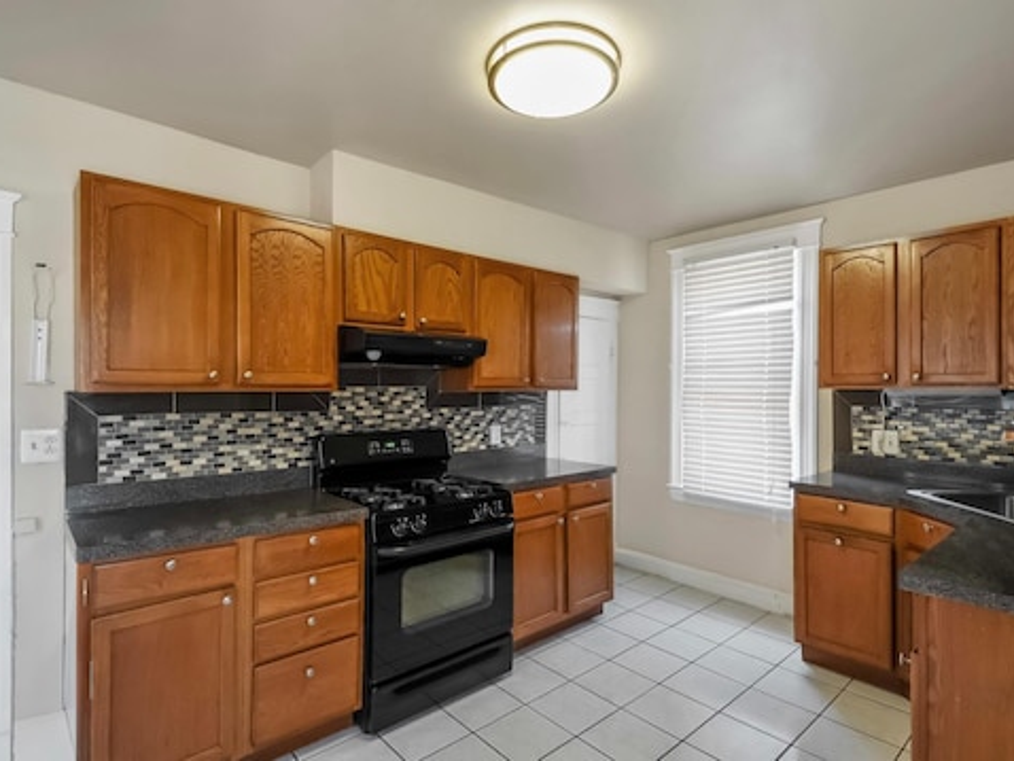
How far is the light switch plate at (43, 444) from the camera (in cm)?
210.4
